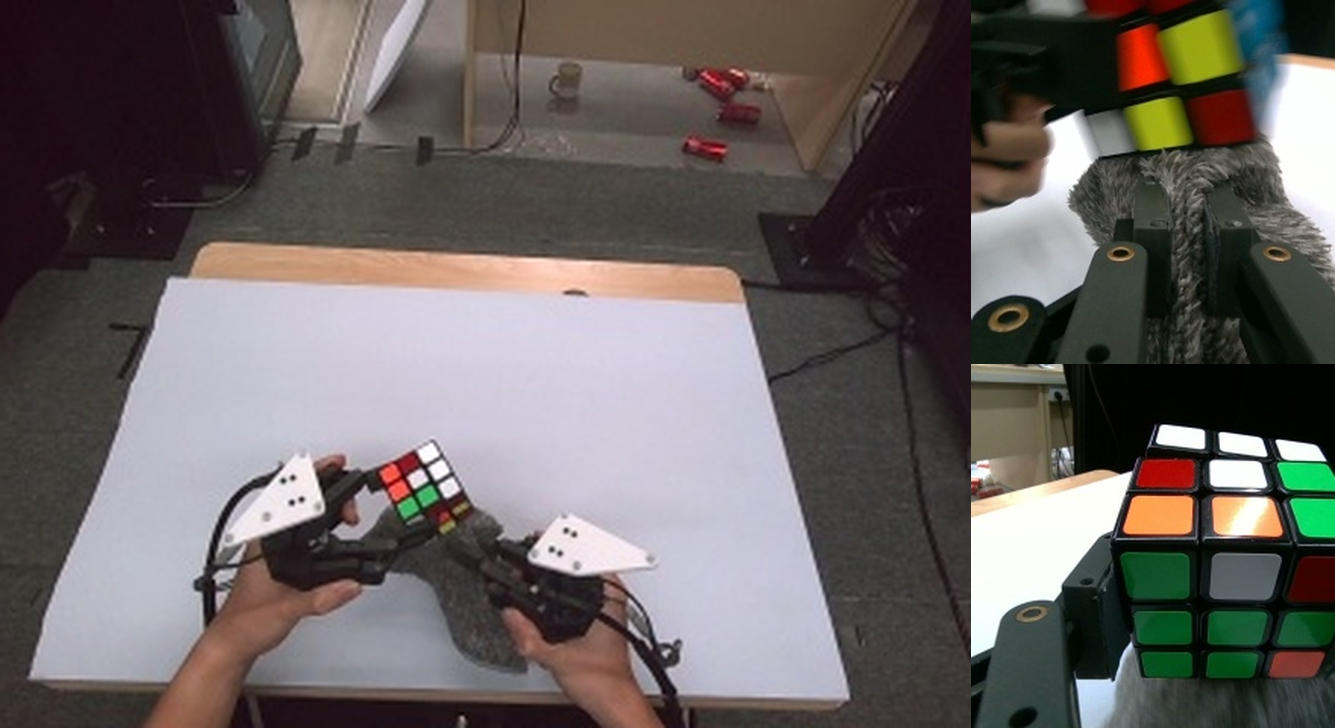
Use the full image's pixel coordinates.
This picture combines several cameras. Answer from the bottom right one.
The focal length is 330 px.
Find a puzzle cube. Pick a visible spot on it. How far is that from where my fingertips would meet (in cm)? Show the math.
Where the fingertips would meet: pixel (1226, 564), depth ≈ 11.2 cm
Puzzle cube: pixel (1240, 561), depth ≈ 8.0 cm
Ahead = object depth - fingertip depth = 8.0 - 11.2 = -3.2 cm
Right of the fingertips ≈ 0.0 cm
Down from the fingertips ≈ -0.3 cm
Total distance = sqrt(ahead^2 + right^2 + down^2) = sqrt((-3.2)^2 + 0.0^2 + (-0.3)^2) = 3.2 cm
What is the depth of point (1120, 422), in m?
1.384
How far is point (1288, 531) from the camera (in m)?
0.080
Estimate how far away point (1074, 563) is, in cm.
34.8
